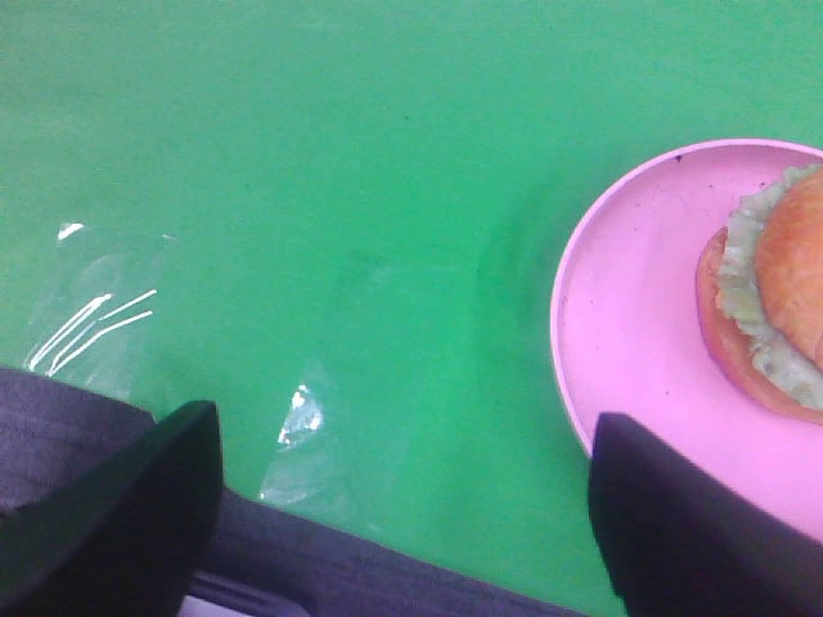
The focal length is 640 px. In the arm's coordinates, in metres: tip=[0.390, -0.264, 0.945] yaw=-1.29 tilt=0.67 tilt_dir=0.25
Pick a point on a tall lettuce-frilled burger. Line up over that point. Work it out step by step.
Tall lettuce-frilled burger: at (770, 310)
Where the gripper would land: (395, 473)
Error right in the picture ≈ 0.143 m
Error up in the picture ≈ 0.059 m
Picture right, in the arm's axes = (cos(yaw), sin(yaw)) = (cos(-1.29), sin(-1.29)) = (0.277, -0.961)
Picture up, in the arm's axes = (-sin(yaw), cos(yaw)) = (0.961, 0.277)
Move = error right × picture right + error up × picture up = 0.143 × (0.277, -0.961) + 0.059 × (0.961, 0.277) = (0.096, -0.121) m
Target = tip + move = (0.390, -0.264) + (0.096, -0.121) = (0.486, -0.385) m
Length of the move = √(0.096² + (-0.121)²) = 0.154 m
Lined up to begin with (within 0.02 m)? 0.154 ≥ 0.02, so no
